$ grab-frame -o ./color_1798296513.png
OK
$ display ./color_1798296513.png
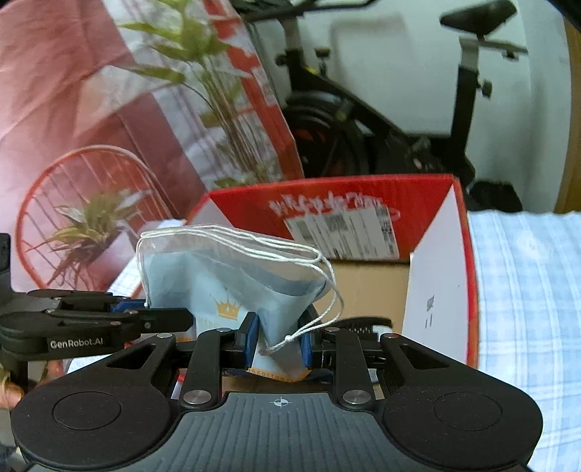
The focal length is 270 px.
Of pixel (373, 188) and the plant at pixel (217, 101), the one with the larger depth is the plant at pixel (217, 101).
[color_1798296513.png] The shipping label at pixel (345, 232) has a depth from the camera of 0.31 metres.
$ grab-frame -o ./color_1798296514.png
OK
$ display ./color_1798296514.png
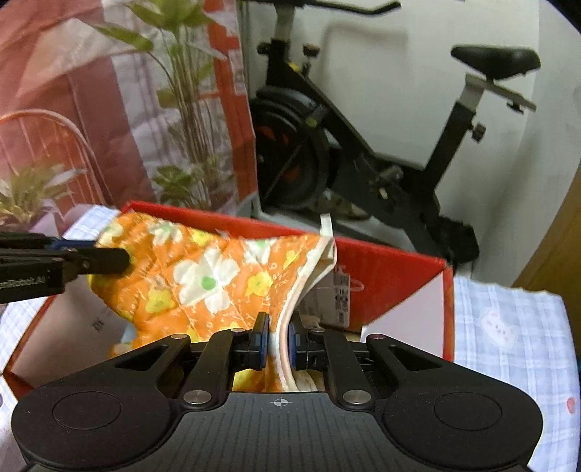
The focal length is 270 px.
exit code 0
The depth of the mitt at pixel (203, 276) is 0.18 metres.
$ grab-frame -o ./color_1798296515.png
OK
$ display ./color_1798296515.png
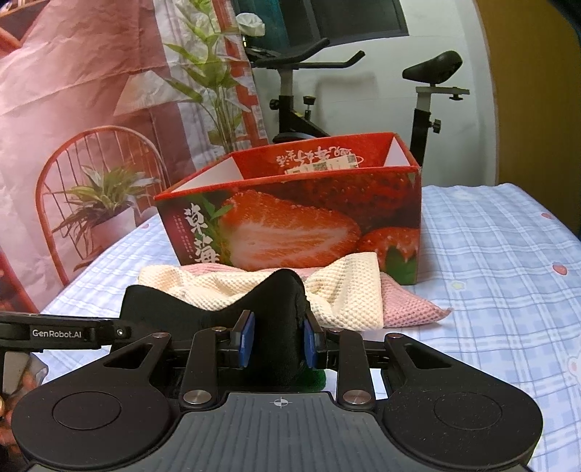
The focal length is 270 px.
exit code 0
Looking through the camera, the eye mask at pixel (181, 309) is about 0.16 metres away.
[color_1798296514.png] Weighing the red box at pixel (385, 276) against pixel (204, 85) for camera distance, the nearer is the red box at pixel (385, 276).
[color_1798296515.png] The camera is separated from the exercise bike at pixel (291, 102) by 1.04 metres.
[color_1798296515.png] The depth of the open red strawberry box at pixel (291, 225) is 0.27 metres.
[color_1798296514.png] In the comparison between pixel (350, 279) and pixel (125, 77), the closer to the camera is pixel (350, 279).
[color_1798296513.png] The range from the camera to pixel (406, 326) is 0.23 metres.
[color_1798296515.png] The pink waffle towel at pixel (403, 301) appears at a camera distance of 0.21 metres.
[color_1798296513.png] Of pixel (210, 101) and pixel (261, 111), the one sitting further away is pixel (261, 111).
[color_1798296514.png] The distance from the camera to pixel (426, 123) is 0.79 metres.
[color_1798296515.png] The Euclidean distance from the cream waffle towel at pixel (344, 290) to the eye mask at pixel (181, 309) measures 0.13 metres.
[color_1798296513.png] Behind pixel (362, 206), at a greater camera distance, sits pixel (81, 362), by 0.13 metres.
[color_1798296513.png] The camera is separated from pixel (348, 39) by 0.81 metres.
